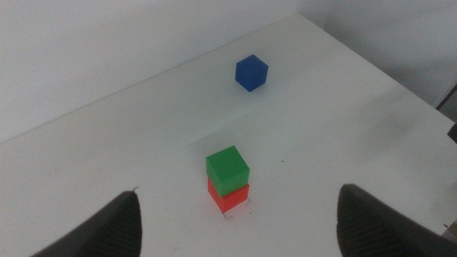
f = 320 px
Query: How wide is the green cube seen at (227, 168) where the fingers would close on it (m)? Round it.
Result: The estimated width of the green cube seen at (227, 168) is 0.06 m.
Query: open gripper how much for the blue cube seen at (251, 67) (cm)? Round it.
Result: The blue cube seen at (251, 67) is roughly 7 cm across.
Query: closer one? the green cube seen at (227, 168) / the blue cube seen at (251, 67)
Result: Looking at the green cube seen at (227, 168) and the blue cube seen at (251, 67), the camera sits closer to the green cube.
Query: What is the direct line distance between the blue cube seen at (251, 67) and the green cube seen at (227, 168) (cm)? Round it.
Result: The distance separating the blue cube seen at (251, 67) and the green cube seen at (227, 168) is roughly 30 cm.
